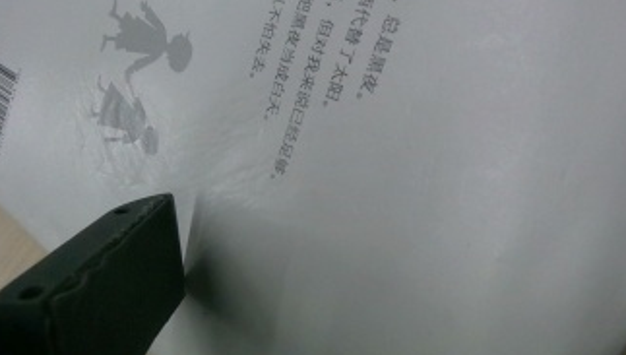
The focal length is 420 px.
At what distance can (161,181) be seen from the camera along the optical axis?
0.10 metres

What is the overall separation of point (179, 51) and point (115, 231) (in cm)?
4.4

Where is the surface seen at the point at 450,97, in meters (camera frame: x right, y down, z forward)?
(0.023, -0.013, 0.068)

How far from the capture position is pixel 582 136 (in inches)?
2.27

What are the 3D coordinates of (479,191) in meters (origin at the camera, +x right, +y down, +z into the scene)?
(0.026, 0.002, 0.064)

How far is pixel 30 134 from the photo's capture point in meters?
0.12

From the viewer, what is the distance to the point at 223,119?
0.09 m

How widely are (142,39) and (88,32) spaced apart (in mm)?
19

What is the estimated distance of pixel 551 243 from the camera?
0.192 ft

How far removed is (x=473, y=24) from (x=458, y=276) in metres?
0.04

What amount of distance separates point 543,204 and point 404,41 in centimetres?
3.5

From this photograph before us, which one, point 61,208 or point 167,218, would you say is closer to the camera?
point 167,218

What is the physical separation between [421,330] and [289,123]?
4.4cm

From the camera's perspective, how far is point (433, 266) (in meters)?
0.07

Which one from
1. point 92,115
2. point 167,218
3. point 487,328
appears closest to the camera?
point 487,328

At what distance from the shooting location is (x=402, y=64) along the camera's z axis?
0.07 m

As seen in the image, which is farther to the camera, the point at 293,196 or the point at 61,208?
the point at 61,208

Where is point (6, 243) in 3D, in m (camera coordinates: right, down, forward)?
(-0.133, 0.029, 0.193)

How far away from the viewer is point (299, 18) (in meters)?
0.08

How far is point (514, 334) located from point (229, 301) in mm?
54

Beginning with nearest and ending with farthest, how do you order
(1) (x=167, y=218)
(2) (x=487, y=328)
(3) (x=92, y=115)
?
1. (2) (x=487, y=328)
2. (1) (x=167, y=218)
3. (3) (x=92, y=115)

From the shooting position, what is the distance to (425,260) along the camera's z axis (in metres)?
0.07

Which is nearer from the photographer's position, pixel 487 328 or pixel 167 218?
pixel 487 328
